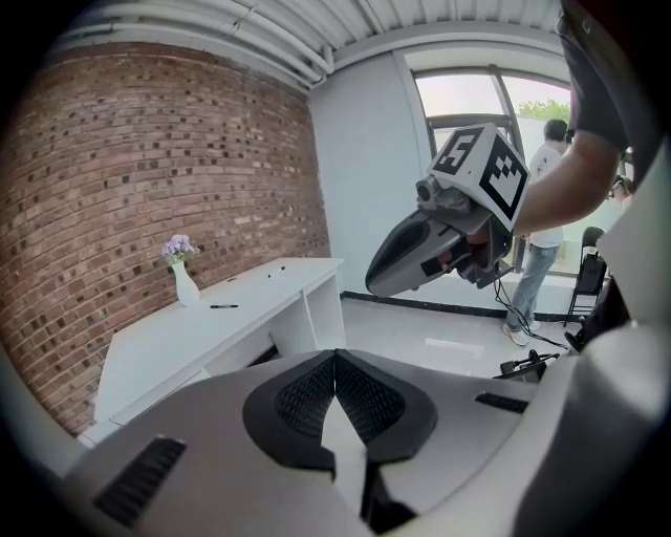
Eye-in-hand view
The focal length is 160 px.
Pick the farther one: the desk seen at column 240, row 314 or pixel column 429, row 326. Given the desk seen at column 240, row 314 and pixel column 429, row 326, the farther one from the lens is pixel column 429, row 326.
